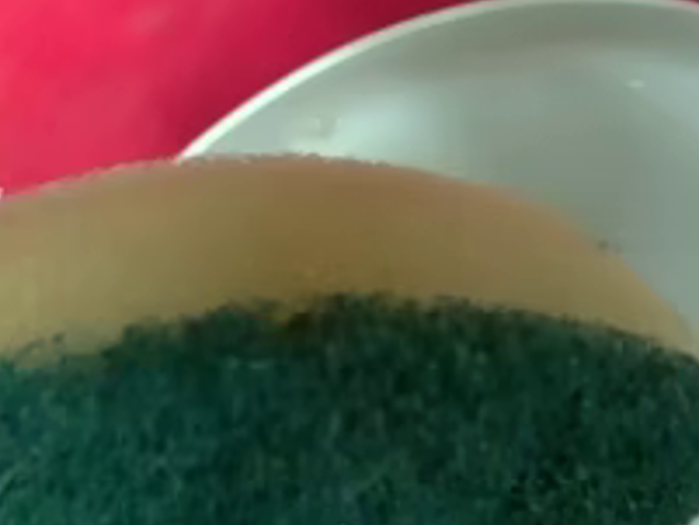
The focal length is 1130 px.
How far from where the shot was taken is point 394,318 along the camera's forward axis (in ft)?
0.22

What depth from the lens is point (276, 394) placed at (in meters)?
0.07

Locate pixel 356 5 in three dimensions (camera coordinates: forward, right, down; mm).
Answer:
(172, 1, -38)

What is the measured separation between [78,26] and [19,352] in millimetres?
104

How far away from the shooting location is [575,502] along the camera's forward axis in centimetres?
7.3

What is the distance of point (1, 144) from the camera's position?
16.0cm

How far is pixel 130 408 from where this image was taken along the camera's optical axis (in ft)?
0.21

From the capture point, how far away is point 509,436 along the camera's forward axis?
7.1cm

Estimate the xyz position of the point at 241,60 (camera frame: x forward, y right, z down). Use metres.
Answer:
(0.168, -0.016, -0.030)

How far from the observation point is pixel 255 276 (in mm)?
69

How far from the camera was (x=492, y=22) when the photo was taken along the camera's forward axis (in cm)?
16.8

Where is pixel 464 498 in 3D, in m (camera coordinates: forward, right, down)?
(0.071, 0.007, 0.015)

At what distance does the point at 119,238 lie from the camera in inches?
2.85

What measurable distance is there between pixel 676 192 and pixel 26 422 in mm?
146
